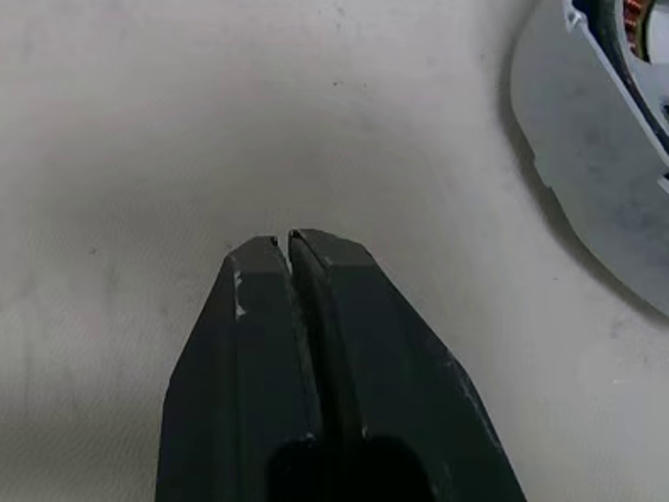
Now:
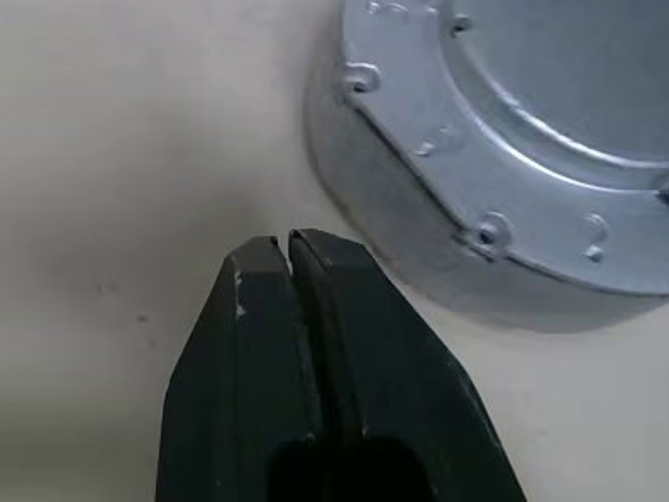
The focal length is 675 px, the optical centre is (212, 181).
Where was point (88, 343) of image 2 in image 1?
hidden
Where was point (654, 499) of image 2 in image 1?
out of view
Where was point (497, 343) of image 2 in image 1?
out of view
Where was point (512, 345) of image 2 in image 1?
out of view
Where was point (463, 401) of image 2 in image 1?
on the gripper
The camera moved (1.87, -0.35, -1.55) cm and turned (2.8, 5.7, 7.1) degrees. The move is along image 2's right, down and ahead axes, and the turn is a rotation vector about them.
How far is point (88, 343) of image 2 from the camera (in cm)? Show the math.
Same point in image 1: hidden, so can't triangulate
Depth ≈ 12.0 cm
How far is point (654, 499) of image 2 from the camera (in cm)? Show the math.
Same point in image 1: out of view, so can't triangulate
Depth ≈ 12.4 cm
